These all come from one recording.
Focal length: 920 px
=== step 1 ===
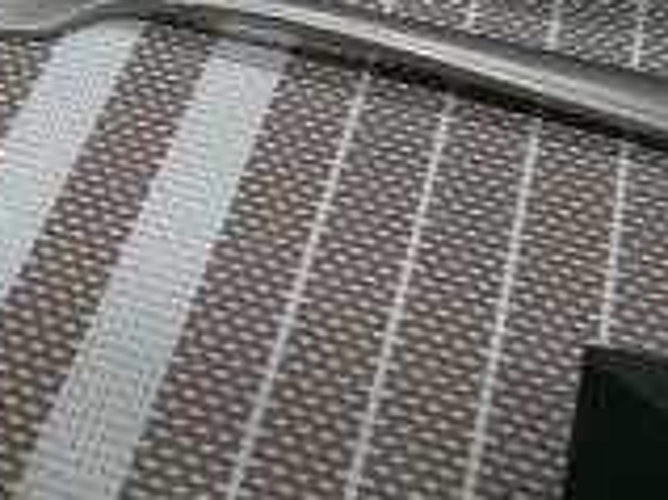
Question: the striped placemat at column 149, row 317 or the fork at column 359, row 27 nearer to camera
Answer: In this photo, of the striped placemat at column 149, row 317 and the fork at column 359, row 27, the one closer to the camera is the striped placemat.

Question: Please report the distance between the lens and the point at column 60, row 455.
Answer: Looking through the camera, the point at column 60, row 455 is about 10.1 cm away.

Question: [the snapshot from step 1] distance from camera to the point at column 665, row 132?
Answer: The point at column 665, row 132 sits 14.2 cm from the camera.

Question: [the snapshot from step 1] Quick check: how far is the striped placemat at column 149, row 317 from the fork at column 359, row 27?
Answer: Measured point to point, the striped placemat at column 149, row 317 and the fork at column 359, row 27 are 5.6 cm apart.

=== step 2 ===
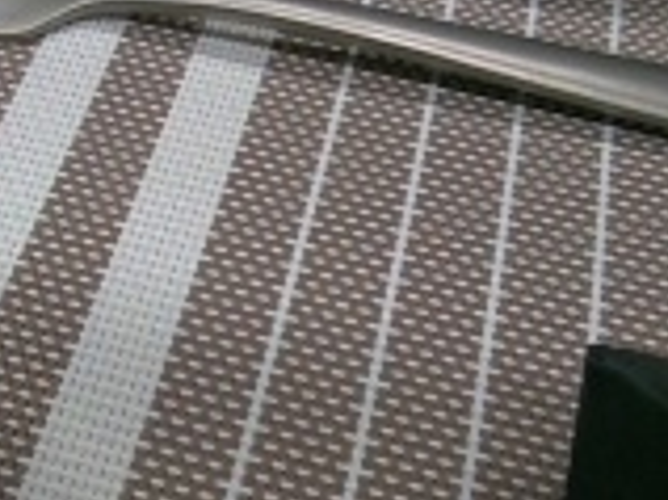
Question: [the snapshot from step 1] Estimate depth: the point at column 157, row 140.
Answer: Looking through the camera, the point at column 157, row 140 is about 13.1 cm away.

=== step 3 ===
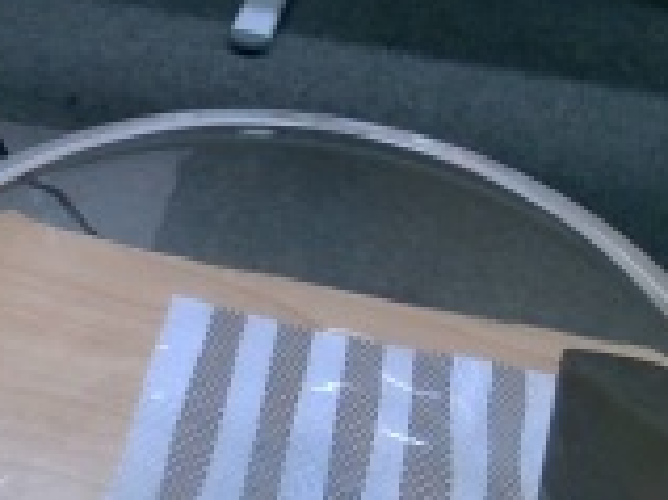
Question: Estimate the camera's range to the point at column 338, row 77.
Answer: The distance between the lens and the point at column 338, row 77 is 155.9 cm.

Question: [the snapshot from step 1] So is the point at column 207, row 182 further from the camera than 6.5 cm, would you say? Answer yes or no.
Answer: yes

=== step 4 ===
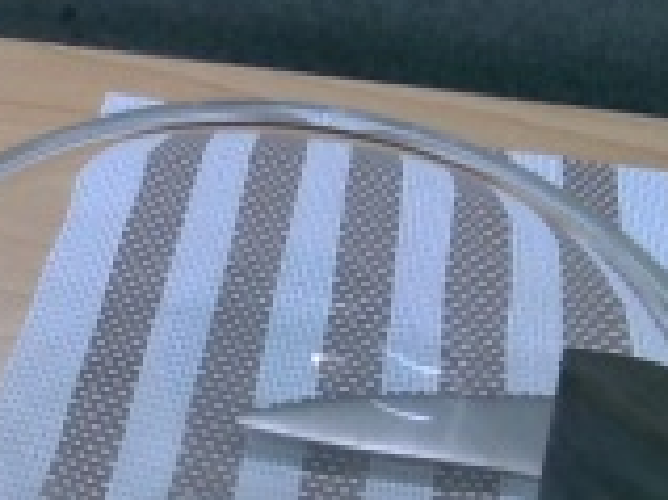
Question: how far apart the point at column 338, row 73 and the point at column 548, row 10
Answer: The direct distance between the point at column 338, row 73 and the point at column 548, row 10 works out to 34.0 cm.

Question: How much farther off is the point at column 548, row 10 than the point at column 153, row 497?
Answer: Compared with the point at column 153, row 497, the point at column 548, row 10 is farther from the lens by 129.9 cm.

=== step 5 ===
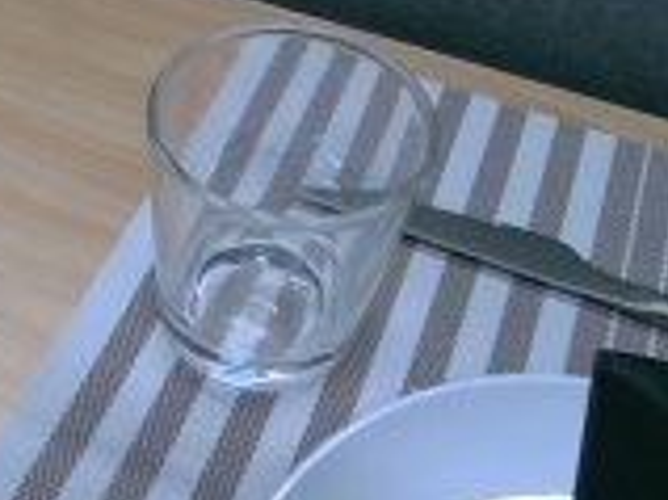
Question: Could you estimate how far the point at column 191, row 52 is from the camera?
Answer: From the viewpoint of this photo, the point at column 191, row 52 is 24.7 cm away.

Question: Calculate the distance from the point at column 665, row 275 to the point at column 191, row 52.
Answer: The distance from the point at column 665, row 275 to the point at column 191, row 52 is 18.7 cm.

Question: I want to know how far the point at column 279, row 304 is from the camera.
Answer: The estimated depth of the point at column 279, row 304 from the camera is 24.3 cm.

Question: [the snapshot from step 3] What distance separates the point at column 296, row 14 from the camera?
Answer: The image puts the point at column 296, row 14 at a depth of 167.5 cm.

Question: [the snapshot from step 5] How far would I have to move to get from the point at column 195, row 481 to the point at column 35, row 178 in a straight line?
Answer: The point at column 35, row 178 lies at a distance from the point at column 195, row 481 of about 13.2 cm.

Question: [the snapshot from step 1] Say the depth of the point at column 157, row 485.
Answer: The point at column 157, row 485 appears at a camera distance of 10.2 cm.

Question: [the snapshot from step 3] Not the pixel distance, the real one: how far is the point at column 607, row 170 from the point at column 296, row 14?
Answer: The Euclidean distance from the point at column 607, row 170 to the point at column 296, row 14 measures 58.6 cm.

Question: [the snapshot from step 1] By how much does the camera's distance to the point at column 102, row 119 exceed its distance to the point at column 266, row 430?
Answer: The range offset of the point at column 102, row 119 beyond the point at column 266, row 430 is 2.3 cm.

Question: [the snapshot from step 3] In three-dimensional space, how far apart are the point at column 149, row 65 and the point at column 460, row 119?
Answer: The distance separating the point at column 149, row 65 and the point at column 460, row 119 is roughly 50.5 cm.

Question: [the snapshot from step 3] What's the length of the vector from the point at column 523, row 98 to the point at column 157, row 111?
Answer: The Euclidean distance from the point at column 523, row 98 to the point at column 157, row 111 measures 59.5 cm.

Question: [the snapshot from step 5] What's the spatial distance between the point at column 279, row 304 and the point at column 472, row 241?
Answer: distance from the point at column 279, row 304 to the point at column 472, row 241 is roughly 10.8 cm

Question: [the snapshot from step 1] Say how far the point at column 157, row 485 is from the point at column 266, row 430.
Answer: The real-world distance between the point at column 157, row 485 and the point at column 266, row 430 is approximately 1.5 cm.

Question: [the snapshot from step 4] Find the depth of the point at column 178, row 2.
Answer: The camera sees the point at column 178, row 2 at a depth of 137.0 cm.

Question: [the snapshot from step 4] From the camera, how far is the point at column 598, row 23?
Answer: Relative to the camera, the point at column 598, row 23 sits at a depth of 141.9 cm.

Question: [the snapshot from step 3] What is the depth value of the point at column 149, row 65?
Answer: The camera sees the point at column 149, row 65 at a depth of 150.9 cm.

